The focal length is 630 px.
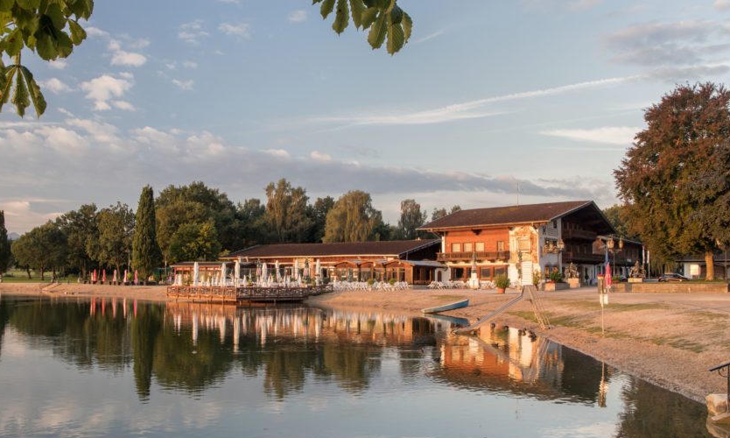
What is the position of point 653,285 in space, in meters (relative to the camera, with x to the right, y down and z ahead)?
(17.35, 3.99, 38.44)

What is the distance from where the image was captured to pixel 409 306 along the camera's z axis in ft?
133

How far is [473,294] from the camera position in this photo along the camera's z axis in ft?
141

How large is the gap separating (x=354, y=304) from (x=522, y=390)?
29.5 m

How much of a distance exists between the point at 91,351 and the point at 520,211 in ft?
135

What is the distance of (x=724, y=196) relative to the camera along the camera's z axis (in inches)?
1197

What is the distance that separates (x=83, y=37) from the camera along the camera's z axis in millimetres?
3225

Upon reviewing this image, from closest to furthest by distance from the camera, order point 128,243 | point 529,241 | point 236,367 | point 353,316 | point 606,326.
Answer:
point 236,367 → point 606,326 → point 353,316 → point 529,241 → point 128,243

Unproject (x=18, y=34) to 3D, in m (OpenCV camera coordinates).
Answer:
(-1.40, -0.74, 2.55)

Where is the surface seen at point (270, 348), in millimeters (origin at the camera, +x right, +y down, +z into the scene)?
(-3350, 4553, 22251)

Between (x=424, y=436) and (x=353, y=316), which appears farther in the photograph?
(x=353, y=316)

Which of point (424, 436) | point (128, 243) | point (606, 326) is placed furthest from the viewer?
point (128, 243)

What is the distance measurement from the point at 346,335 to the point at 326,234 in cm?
4940

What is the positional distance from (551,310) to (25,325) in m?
25.8

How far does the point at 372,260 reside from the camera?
5782cm

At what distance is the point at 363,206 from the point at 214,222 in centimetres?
1817

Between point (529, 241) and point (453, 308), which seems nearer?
point (453, 308)

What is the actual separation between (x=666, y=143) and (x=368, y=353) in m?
29.5

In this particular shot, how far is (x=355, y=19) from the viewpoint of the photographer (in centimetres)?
290

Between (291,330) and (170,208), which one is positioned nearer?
(291,330)

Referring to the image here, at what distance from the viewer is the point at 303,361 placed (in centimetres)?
1926

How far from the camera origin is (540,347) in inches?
861

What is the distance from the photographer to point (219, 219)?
77.6 metres
